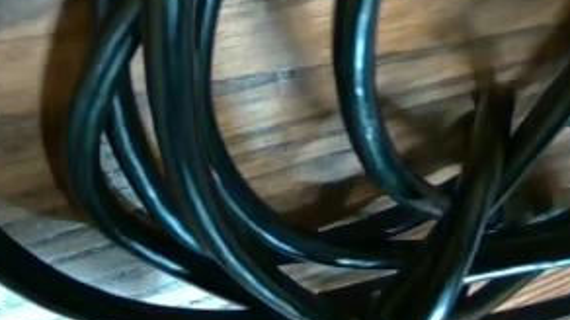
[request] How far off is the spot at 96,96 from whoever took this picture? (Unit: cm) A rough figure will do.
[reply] 7 cm, roughly.
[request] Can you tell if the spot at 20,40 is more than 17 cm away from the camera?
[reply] Nope.
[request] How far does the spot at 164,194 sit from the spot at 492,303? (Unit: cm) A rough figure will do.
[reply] 7 cm or so.
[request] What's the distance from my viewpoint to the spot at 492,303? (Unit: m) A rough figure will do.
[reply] The camera is 0.12 m from the spot at 492,303.
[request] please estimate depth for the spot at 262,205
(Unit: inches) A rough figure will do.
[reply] I'd say 4 in.
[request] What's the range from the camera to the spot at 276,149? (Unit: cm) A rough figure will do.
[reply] The spot at 276,149 sits about 9 cm away.
